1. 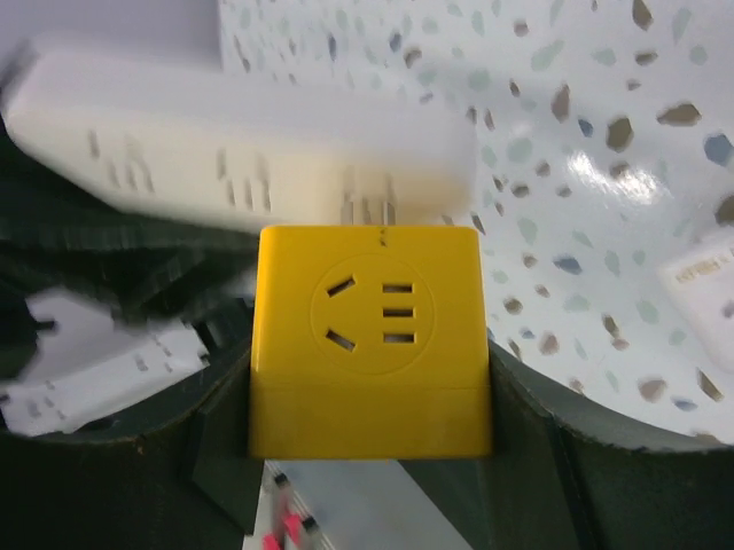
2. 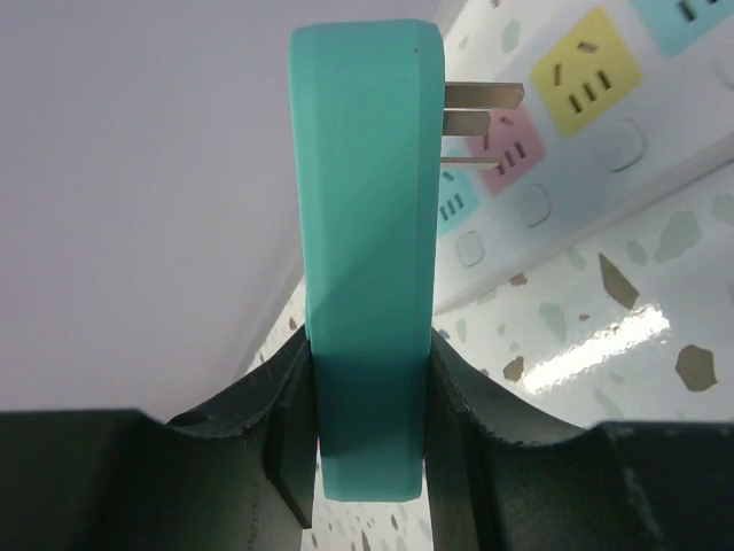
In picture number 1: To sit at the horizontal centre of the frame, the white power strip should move right.
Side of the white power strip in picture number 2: right.
